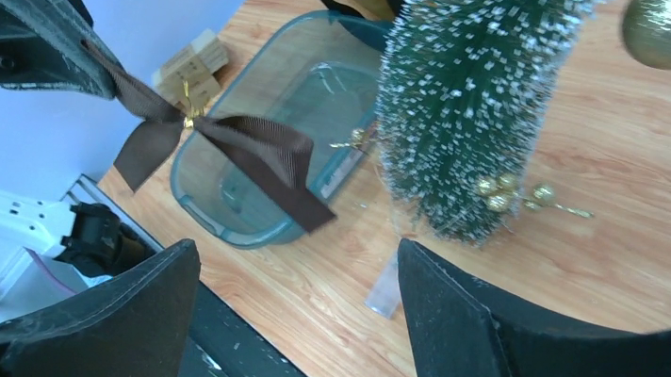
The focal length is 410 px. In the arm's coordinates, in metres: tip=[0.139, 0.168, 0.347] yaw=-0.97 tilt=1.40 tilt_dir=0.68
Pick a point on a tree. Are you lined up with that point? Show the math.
Tree: at (482, 32)
Where the gripper would land if lowered straight down: (424, 365)
Error right in the picture ≈ 0.086 m
Error up in the picture ≈ 0.079 m
Picture right, in the arm's axes = (cos(yaw), sin(yaw)) = (cos(-0.97), sin(-0.97)) = (0.565, -0.825)
Picture up, in the arm's axes = (-sin(yaw), cos(yaw)) = (0.825, 0.565)
Move = error right × picture right + error up × picture up = 0.086 × (0.565, -0.825) + 0.079 × (0.825, 0.565) = (0.114, -0.026) m
Target = tip + move = (0.139, 0.168) + (0.114, -0.026) = (0.253, 0.142) m
Distance to move = √(0.114² + (-0.026)²) = 0.117 m
Lined up (within 0.02 m)? 0.117 ≥ 0.02, so no
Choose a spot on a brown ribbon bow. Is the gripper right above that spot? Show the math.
Brown ribbon bow: at (267, 148)
Where the gripper would land if lowered straight down: (424, 365)
Error right in the picture ≈ -0.002 m
Error up in the picture ≈ 0.039 m
Picture right, in the arm's axes = (cos(yaw), sin(yaw)) = (cos(-0.97), sin(-0.97)) = (0.565, -0.825)
Picture up, in the arm's axes = (-sin(yaw), cos(yaw)) = (0.825, 0.565)
Move = error right × picture right + error up × picture up = -0.002 × (0.565, -0.825) + 0.039 × (0.825, 0.565) = (0.031, 0.024) m
Target = tip + move = (0.139, 0.168) + (0.031, 0.024) = (0.170, 0.192) m
Distance to move = √(0.031² + 0.024²) = 0.039 m
Lined up (within 0.02 m)? 0.039 ≥ 0.02, so no
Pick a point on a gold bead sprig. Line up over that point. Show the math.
Gold bead sprig: at (497, 189)
Where the gripper would land if lowered straight down: (424, 365)
Error right in the picture ≈ 0.090 m
Error up in the picture ≈ 0.083 m
Picture right, in the arm's axes = (cos(yaw), sin(yaw)) = (cos(-0.97), sin(-0.97)) = (0.565, -0.825)
Picture up, in the arm's axes = (-sin(yaw), cos(yaw)) = (0.825, 0.565)
Move = error right × picture right + error up × picture up = 0.090 × (0.565, -0.825) + 0.083 × (0.825, 0.565) = (0.119, -0.027) m
Target = tip + move = (0.139, 0.168) + (0.119, -0.027) = (0.258, 0.141) m
Distance to move = √(0.119² + (-0.027)²) = 0.122 m
Lined up before the move (within 0.02 m)? 0.122 ≥ 0.02, so no
